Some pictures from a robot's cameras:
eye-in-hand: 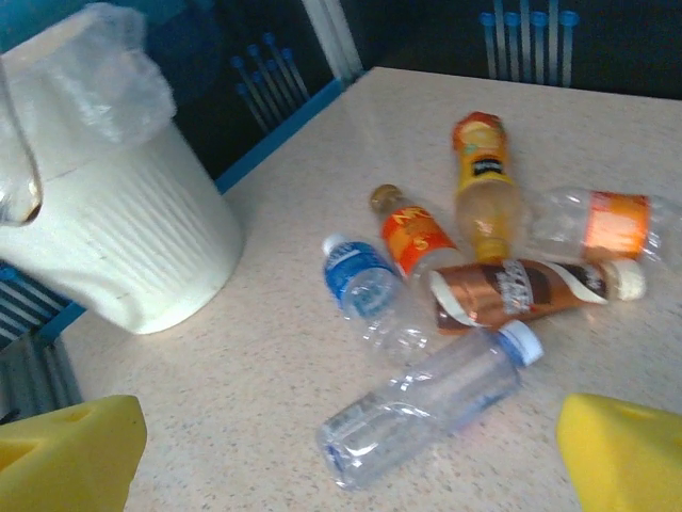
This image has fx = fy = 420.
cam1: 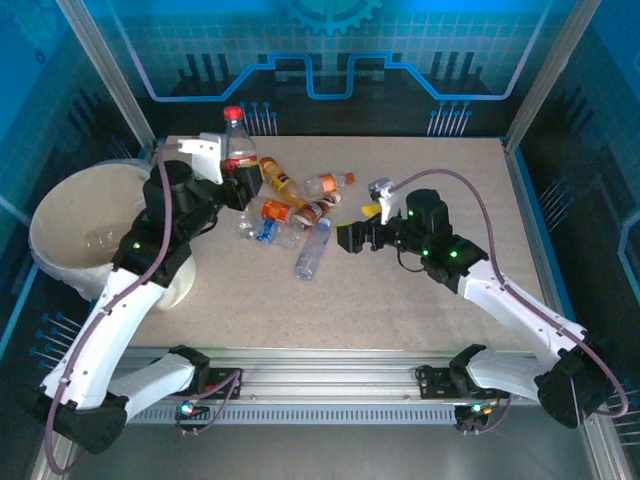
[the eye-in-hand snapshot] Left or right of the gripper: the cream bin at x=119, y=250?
left
